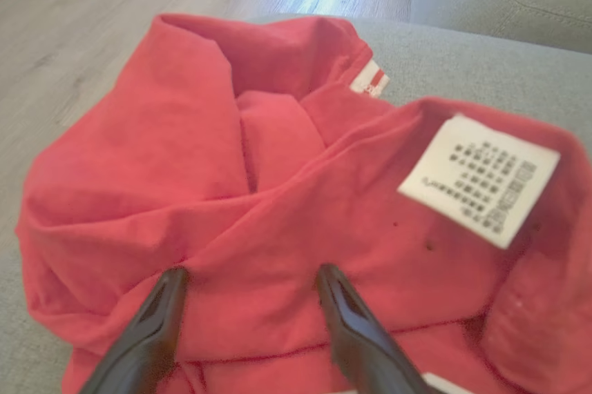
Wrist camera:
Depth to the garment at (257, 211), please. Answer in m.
Around 0.091 metres

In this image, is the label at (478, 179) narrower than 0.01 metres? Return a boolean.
False

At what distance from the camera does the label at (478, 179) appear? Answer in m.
Around 0.074 metres

